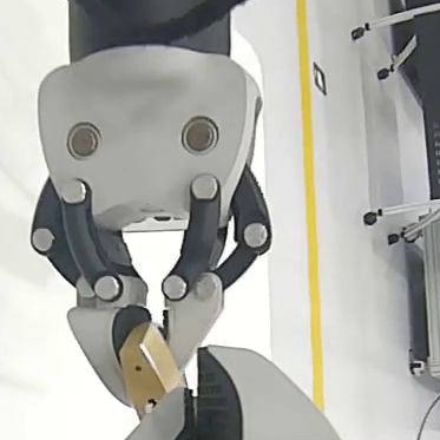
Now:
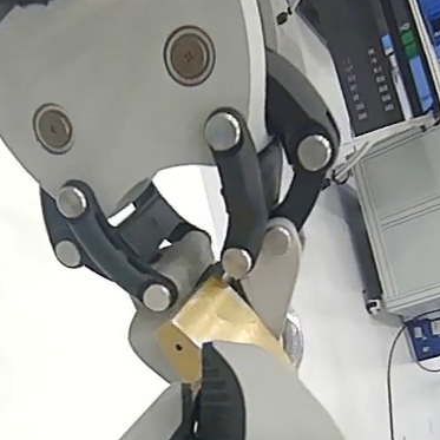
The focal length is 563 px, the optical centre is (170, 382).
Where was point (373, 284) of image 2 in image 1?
[421, 346]
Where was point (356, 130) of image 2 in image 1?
[434, 193]
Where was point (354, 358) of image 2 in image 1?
[387, 413]
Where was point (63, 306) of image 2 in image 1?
hidden
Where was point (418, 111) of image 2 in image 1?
out of view
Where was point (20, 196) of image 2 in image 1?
hidden
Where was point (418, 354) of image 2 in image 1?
out of view
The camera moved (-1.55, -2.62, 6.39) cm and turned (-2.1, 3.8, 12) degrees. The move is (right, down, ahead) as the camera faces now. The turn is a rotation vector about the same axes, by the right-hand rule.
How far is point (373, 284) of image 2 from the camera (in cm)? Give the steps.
Same point in image 1: (421, 346)
Lens distortion: small
With the camera's turn undone = (421, 346) rotated by (2.1, -3.8, -12) degrees = (364, 280)
Disparity in x = 364 - 373 = -9 px, too small to triangulate
Depth by eye: about 338.4 cm
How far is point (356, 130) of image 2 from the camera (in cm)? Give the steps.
Same point in image 1: (434, 193)
Lens distortion: small
With the camera's turn undone = (434, 193) rotated by (2.1, -3.8, -12) degrees = (347, 128)
Disparity in x = 347 - 356 = -9 px, too small to triangulate
Depth by eye: about 278.2 cm
